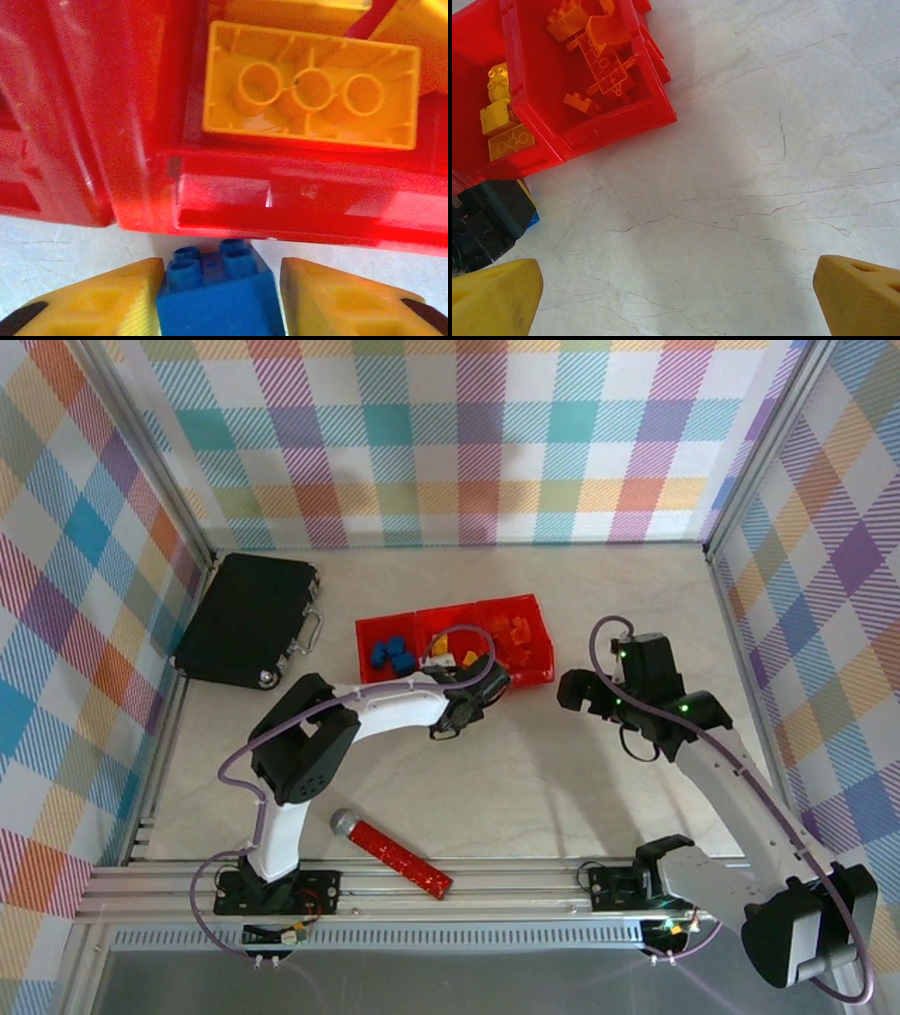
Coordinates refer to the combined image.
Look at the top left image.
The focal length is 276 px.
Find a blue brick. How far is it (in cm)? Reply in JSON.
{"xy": [217, 294], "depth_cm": 7.1}
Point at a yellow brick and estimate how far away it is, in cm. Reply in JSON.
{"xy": [312, 87], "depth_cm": 8.2}
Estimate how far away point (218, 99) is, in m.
0.082
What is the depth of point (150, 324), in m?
0.073
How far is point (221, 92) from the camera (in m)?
0.082
